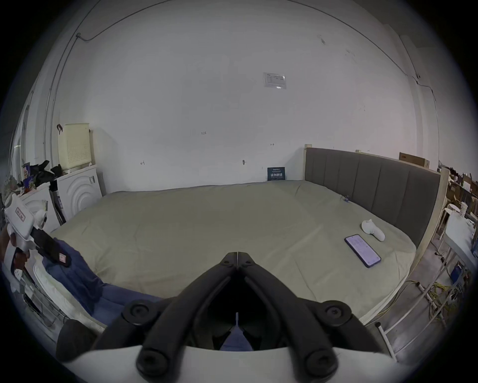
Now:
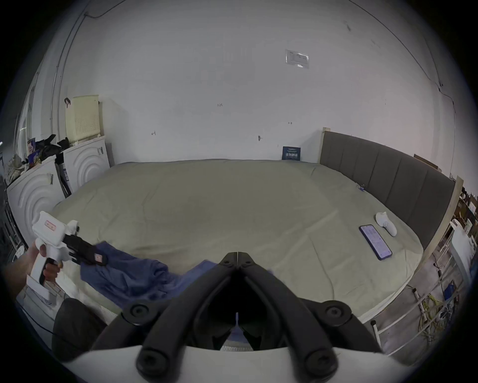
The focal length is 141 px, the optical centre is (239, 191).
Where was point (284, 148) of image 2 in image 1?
[269, 169]
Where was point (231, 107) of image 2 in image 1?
[215, 134]
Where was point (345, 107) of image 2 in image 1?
[325, 121]
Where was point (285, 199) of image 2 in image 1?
[269, 221]
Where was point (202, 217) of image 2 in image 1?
[191, 245]
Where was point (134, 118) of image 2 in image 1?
[123, 147]
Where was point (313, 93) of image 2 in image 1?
[292, 112]
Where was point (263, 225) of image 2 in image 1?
[247, 249]
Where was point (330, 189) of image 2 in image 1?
[315, 205]
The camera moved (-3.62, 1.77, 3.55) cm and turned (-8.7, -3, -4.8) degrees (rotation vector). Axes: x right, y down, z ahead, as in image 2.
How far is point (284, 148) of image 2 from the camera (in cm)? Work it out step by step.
Same point in image 1: (269, 169)
Lens distortion: small
Corrected for the turn = (269, 169) rotated by (8.7, 3, 4.8) degrees = (281, 149)
Disparity in x = 281 - 284 = -3 px, too small to triangulate
Estimated depth ≈ 118.7 cm
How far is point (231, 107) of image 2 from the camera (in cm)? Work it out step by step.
Same point in image 1: (215, 134)
Lens distortion: too large to triangulate
Estimated depth ≈ 102.7 cm
